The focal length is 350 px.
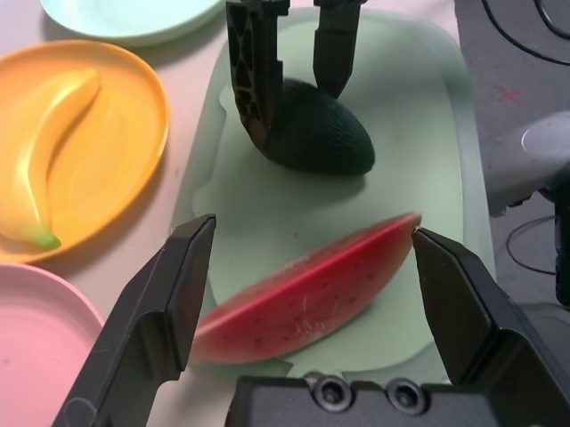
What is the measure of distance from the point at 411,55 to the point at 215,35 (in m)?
0.18

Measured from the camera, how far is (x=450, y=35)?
1.004ft

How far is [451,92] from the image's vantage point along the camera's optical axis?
0.906 ft

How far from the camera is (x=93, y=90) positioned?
0.970 feet

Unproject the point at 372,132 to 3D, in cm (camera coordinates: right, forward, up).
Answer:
(6.6, 26.6, 6.4)

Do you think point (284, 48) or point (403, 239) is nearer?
point (403, 239)

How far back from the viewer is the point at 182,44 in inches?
12.73

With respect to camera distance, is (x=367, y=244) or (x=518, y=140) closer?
(x=367, y=244)

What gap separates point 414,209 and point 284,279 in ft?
0.39

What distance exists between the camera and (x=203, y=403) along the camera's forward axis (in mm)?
201

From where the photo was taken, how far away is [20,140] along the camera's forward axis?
25.9 cm

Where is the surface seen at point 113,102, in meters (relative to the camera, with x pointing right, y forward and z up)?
(-0.145, 0.295, 0.096)

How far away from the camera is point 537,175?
37.4 centimetres

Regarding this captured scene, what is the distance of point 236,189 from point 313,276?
115 mm

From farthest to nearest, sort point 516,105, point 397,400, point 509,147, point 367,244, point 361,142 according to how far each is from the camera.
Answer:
point 516,105 > point 509,147 > point 361,142 > point 367,244 > point 397,400

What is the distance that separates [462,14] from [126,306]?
1.63 meters

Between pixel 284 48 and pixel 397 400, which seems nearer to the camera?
pixel 397 400

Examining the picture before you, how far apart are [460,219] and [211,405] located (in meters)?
0.19

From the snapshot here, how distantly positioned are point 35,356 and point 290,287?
17.5cm

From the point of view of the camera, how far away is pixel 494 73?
3.915ft

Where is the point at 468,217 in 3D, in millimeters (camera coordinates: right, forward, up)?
(120, 231, -1)

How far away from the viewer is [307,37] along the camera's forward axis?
31.6 centimetres

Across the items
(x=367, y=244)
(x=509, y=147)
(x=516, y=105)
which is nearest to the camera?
(x=367, y=244)
